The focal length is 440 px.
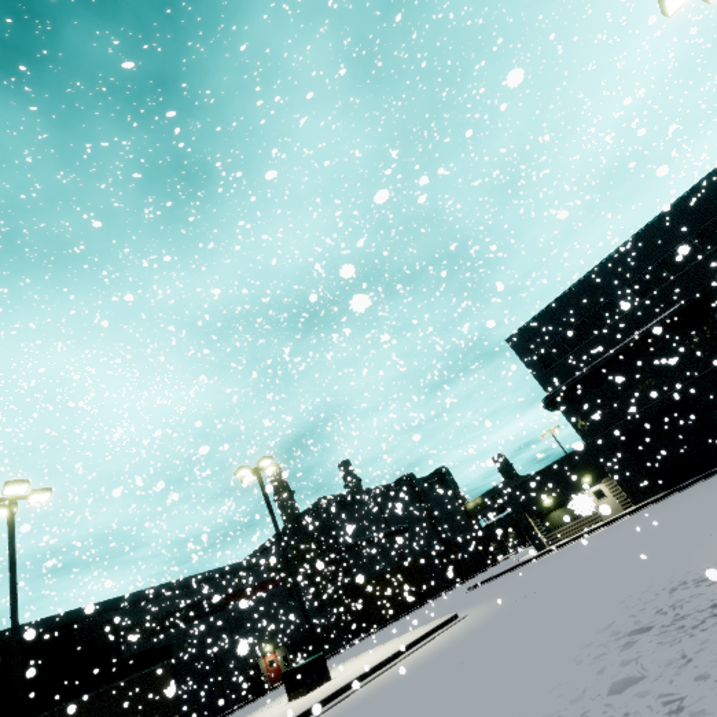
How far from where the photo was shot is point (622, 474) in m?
31.8

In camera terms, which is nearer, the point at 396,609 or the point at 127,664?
the point at 127,664

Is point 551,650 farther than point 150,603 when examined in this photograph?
No

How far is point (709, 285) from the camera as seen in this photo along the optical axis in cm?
2961

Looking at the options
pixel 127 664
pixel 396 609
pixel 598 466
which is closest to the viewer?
pixel 127 664

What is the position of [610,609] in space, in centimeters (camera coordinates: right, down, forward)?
(456, 456, 837)

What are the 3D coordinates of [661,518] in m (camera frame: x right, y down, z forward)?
(12.35, 6.54, 18.89)

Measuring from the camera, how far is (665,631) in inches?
231

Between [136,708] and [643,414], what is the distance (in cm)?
3440

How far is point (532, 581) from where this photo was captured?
19.8 meters

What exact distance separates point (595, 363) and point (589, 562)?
1964 centimetres

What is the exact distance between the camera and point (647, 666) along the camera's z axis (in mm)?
5072

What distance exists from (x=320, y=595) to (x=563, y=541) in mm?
27883

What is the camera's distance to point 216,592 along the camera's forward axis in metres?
41.2

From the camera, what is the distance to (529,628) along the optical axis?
10299 mm

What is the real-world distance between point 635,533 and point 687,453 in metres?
15.7

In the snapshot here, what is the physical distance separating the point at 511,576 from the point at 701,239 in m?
25.4

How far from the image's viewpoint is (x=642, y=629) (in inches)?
251

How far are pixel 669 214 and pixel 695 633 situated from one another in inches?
1334

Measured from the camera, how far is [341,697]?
44.7 ft

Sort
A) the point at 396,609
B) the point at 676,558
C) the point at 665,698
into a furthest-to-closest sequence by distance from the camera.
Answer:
the point at 396,609
the point at 676,558
the point at 665,698

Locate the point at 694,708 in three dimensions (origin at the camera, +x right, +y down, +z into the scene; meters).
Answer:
(2.71, 2.84, 3.78)

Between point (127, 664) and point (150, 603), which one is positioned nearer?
point (127, 664)
